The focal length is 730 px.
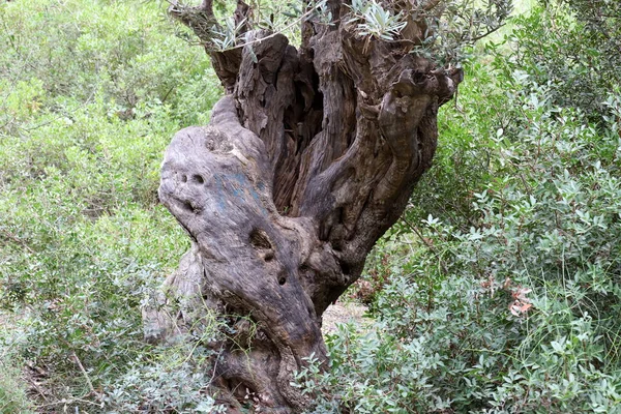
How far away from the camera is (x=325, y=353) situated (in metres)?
4.05

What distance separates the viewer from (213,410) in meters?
3.76

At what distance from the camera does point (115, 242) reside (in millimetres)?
4938

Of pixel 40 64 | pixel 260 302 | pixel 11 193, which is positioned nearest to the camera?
pixel 260 302

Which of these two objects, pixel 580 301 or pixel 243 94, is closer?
pixel 580 301

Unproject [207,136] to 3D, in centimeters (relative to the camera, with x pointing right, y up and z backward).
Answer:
(-60, 41, -425)

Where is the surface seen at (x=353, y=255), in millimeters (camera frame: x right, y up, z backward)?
(263, -294, -4461)

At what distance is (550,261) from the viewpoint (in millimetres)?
3182

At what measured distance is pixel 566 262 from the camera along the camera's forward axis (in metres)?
3.22

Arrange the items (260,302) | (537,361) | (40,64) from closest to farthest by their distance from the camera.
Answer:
1. (537,361)
2. (260,302)
3. (40,64)

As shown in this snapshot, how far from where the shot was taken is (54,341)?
399cm

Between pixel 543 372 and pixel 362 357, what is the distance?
1.00 metres

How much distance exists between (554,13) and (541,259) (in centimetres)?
269

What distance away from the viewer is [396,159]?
13.3 feet

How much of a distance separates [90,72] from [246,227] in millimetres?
7160

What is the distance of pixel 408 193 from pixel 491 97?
1018 mm

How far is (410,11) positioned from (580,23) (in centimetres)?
203

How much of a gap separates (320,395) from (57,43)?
27.4 ft

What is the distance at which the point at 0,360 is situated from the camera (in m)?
3.80

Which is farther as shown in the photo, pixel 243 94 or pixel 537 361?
pixel 243 94

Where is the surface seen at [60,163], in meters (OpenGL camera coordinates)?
(-2.70, 0.48, -7.89)

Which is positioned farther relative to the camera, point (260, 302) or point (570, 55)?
point (570, 55)

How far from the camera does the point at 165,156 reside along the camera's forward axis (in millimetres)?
4125
